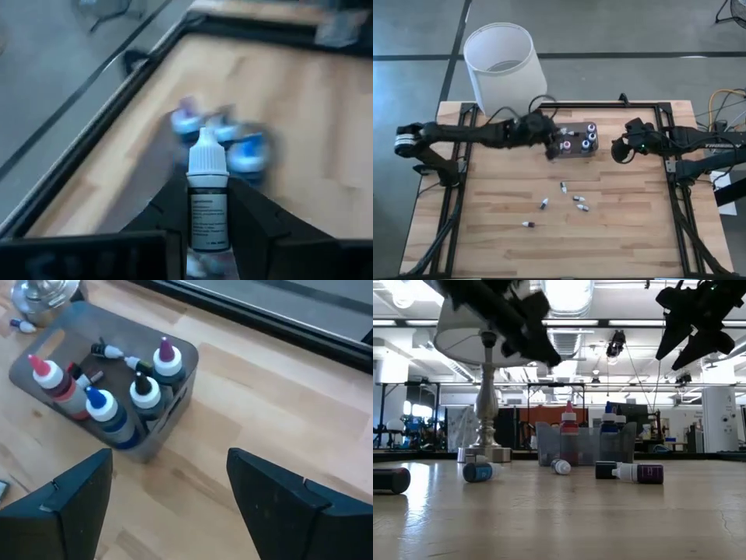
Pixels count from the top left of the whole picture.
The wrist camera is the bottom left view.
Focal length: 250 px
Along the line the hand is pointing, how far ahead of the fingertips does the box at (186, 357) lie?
17.1 centimetres forward.
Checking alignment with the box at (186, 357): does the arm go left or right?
Confirmed: right.
